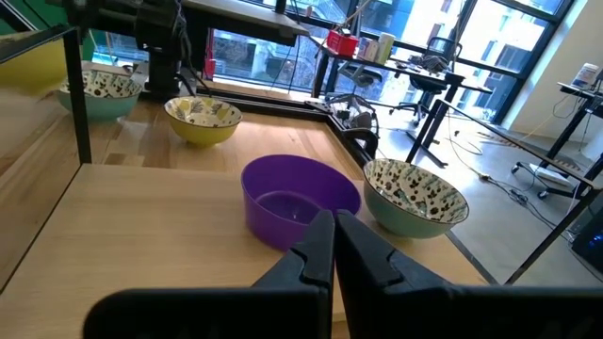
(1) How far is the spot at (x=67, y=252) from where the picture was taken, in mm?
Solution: About 224 mm
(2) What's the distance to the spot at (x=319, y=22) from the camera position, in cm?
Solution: About 321.2 cm
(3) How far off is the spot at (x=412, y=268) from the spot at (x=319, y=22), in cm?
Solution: About 352.8 cm
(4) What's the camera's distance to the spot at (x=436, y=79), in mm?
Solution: About 2647 mm
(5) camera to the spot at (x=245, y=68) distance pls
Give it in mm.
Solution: About 3271 mm
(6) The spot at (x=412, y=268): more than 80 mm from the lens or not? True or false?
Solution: False
